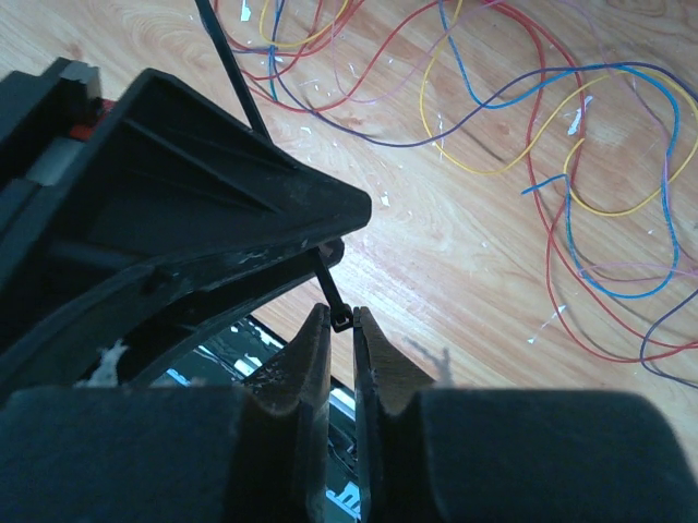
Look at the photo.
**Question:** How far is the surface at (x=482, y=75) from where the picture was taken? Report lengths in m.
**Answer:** approximately 0.289 metres

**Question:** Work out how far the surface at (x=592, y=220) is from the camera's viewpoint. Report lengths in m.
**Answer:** approximately 0.298 metres

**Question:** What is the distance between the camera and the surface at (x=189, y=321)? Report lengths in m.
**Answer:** approximately 0.132 metres

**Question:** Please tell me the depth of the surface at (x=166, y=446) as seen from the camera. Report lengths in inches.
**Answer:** approximately 1.2 inches

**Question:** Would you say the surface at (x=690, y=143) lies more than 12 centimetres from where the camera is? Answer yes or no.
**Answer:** yes

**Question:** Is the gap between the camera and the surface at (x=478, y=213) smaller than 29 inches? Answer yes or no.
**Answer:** yes

